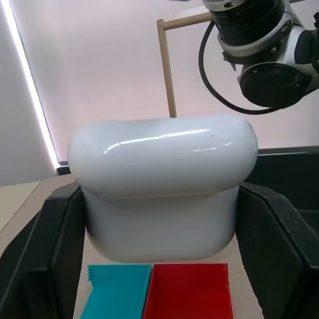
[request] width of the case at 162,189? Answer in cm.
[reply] 5 centimeters
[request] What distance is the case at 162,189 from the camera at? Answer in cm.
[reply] 8 centimeters
